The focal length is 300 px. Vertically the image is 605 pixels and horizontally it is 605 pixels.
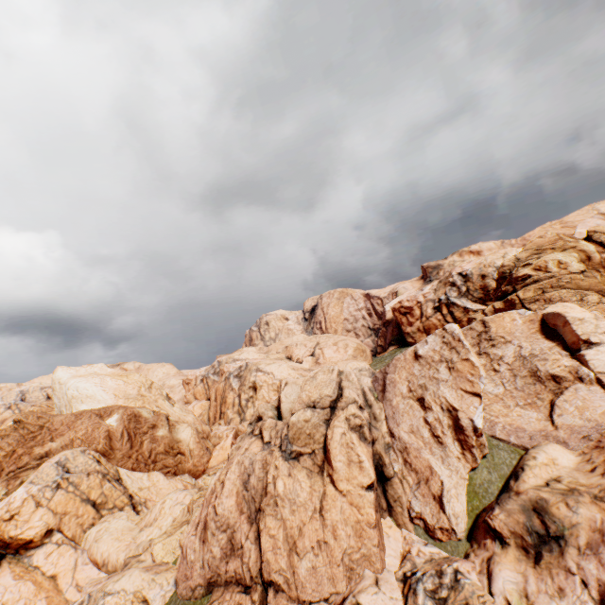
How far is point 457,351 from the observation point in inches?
568

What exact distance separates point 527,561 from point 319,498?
739 cm

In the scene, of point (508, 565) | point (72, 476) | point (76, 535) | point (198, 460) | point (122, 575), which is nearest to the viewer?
point (508, 565)

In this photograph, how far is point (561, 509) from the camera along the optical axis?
9234 millimetres

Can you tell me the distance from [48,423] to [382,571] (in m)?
40.5

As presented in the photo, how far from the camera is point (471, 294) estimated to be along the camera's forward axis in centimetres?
6291

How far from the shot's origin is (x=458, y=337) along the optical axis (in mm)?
14680

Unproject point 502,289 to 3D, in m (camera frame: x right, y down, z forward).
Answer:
(12.24, -0.78, 18.52)

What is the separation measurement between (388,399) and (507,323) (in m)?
7.30

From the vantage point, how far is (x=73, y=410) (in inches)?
1708

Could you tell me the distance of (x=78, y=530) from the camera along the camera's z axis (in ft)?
85.8

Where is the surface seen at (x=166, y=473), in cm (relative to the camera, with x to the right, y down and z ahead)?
(-1694, 2131, 3778)

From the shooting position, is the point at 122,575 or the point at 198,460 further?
the point at 198,460

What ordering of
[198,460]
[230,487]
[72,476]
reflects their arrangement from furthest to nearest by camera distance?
[198,460] > [72,476] > [230,487]

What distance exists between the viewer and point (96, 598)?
1612 centimetres

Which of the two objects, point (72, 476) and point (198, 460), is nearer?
point (72, 476)

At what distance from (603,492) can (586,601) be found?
296cm

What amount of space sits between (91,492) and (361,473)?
96.0 feet

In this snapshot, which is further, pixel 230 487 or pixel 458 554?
pixel 230 487

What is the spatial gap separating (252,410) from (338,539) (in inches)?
1983

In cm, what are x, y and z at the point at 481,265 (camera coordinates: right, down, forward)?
(3694, -770, 6238)

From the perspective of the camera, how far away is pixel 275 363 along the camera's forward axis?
65.0m

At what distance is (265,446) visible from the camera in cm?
1677
